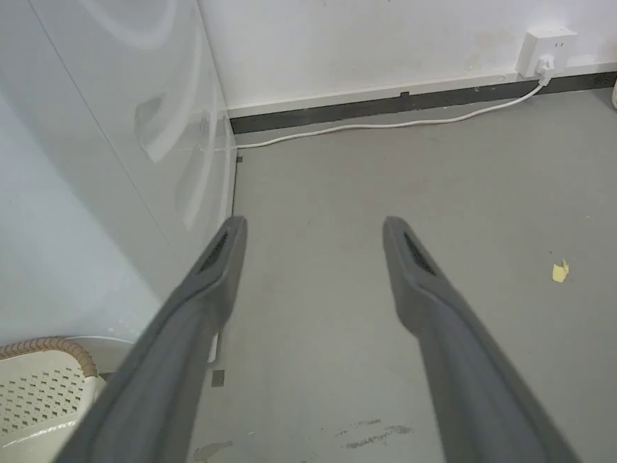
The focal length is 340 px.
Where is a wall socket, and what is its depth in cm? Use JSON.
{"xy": [545, 42], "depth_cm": 69.7}
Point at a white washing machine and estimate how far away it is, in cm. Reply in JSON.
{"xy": [45, 144], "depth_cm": 18.9}
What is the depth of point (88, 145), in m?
0.22
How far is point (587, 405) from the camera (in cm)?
38.2
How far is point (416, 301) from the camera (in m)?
0.08
